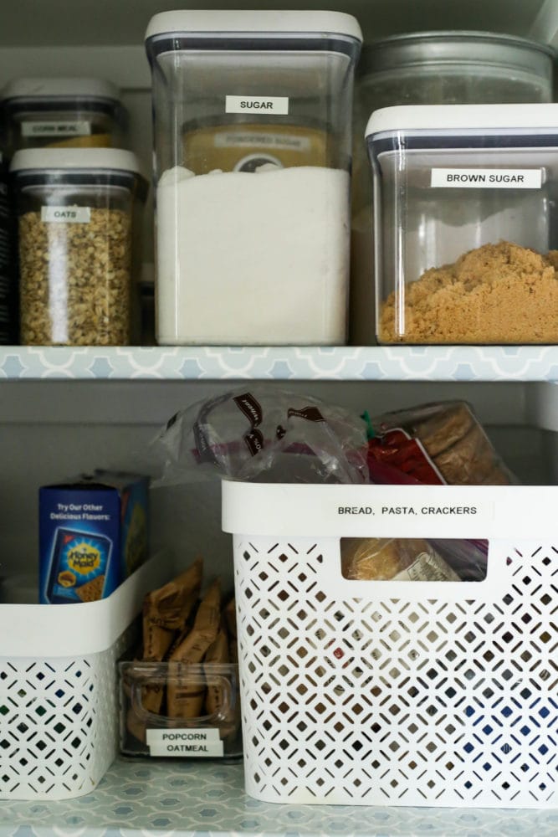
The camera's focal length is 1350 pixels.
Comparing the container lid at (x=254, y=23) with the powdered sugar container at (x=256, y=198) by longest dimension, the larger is the powdered sugar container.
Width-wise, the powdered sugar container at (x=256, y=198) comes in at 14.5 cm.
